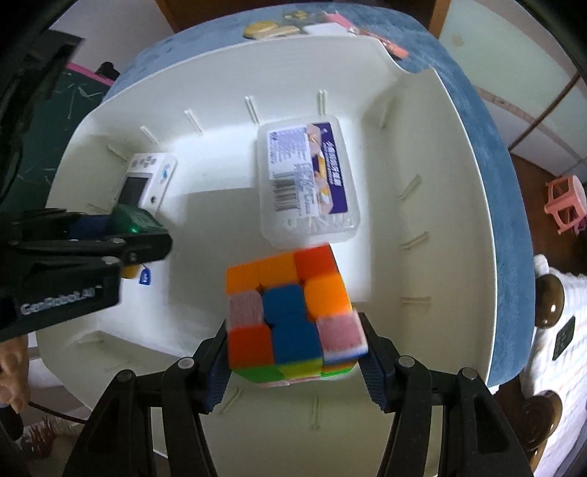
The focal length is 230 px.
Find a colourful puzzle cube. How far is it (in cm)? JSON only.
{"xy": [294, 327], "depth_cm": 8.6}
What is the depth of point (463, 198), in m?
0.079
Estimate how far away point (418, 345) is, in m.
0.117
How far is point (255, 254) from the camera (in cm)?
16.3
